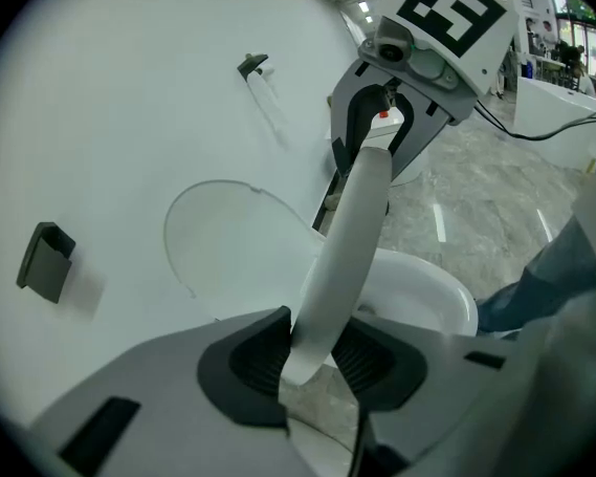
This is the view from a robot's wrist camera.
Depth of the bowl @ <436, 288> from the viewer? No need to be exact.
Answer: approx. 13 in
Depth of point <447, 182> from the viewer? No need to be exact.
Answer: approx. 31 in
Depth of point <315, 382> from the viewer? No need to be exact.
Answer: approx. 24 in
Depth of point <450, 202> from the viewer? No need to be exact.
Answer: approx. 28 in
Depth of point <422, 160> from the viewer? No need to be exact.
Answer: approx. 35 in
Depth of point <249, 252> from the viewer? No need to be exact.
Answer: approx. 15 in
Is the camera closer to point <206, 219> than to point <327, 175>? Reply YES or NO.
Answer: YES
